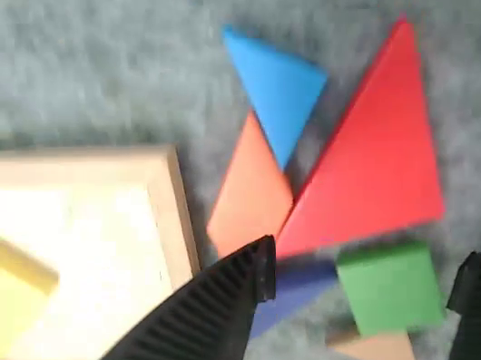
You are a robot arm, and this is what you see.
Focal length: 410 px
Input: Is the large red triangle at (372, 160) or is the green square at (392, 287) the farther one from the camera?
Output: The green square is more distant.
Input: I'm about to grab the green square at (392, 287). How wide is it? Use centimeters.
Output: The green square at (392, 287): about 4 centimeters.
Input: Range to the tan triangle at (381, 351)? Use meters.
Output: Roughly 0.18 meters from the viewpoint.
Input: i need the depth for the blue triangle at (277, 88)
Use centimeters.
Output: 13 centimeters, roughly.
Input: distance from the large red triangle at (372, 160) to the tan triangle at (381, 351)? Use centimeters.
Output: Roughly 9 centimeters in a straight line.
